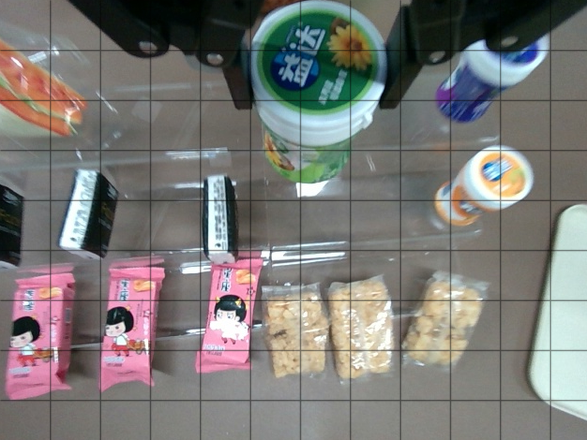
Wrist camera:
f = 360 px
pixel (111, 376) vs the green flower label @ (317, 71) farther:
pixel (111, 376)
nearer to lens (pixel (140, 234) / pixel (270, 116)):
pixel (270, 116)
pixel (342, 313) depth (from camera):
39.8 centimeters
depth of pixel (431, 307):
40.5 centimeters
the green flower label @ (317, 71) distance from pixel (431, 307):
34.6 centimeters
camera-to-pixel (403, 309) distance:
44.9 centimeters
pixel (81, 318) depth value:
42.7 centimeters
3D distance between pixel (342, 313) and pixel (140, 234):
26.9 centimeters
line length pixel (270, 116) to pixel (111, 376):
35.1 centimeters
